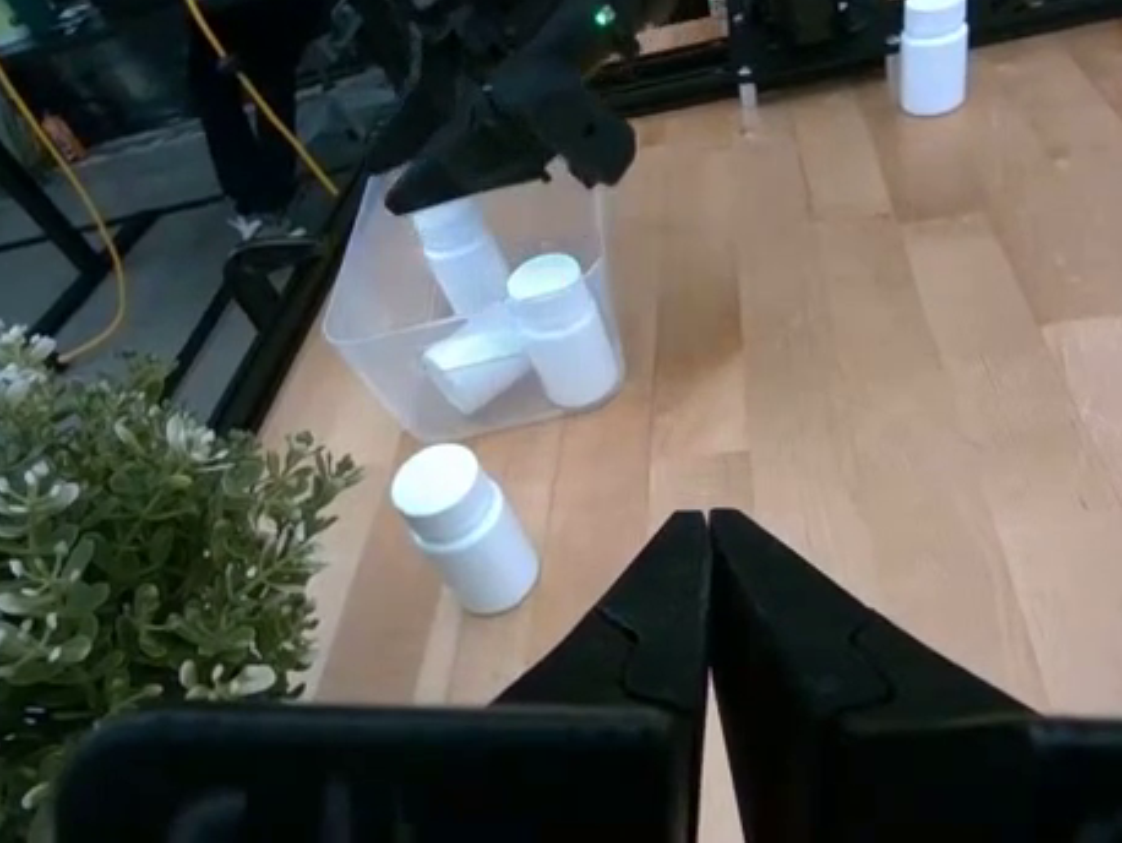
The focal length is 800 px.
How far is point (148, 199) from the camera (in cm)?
302.9
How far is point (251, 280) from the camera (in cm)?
57.4
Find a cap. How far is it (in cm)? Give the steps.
Location: (934, 6)
Endpoints: (905, 12), (966, 12)
Span in pixels = 966 − 905 = 61 px
True span ≈ 3.6 cm
Distance = focal length × true span / span in pixels = 800 × 3.6 / 61 = 47.2 cm
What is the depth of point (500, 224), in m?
0.557
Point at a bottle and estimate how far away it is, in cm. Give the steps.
Location: (444, 496)
Endpoints: (429, 557), (505, 500)
Span in pixels = √((505 − 429)² + (557 − 500)²) = 95 px
True span ≈ 3.7 cm
Distance = focal length × true span / span in pixels = 800 × 3.7 / 95 = 31.2 cm
